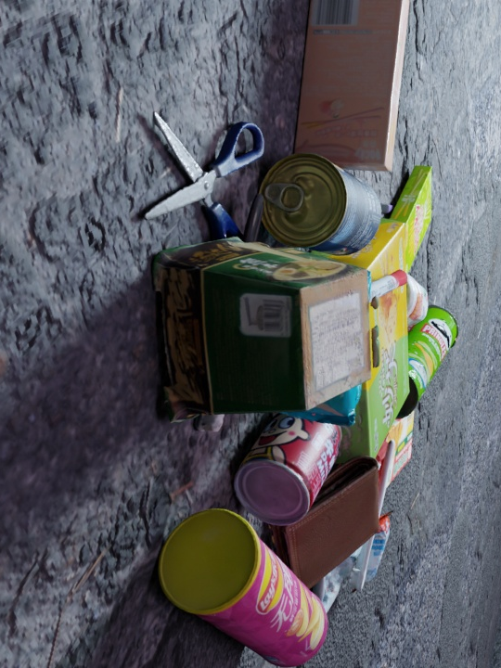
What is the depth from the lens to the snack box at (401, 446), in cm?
112.1
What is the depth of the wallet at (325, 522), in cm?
81.3
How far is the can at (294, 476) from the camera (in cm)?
71.5
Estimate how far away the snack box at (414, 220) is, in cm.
110.9
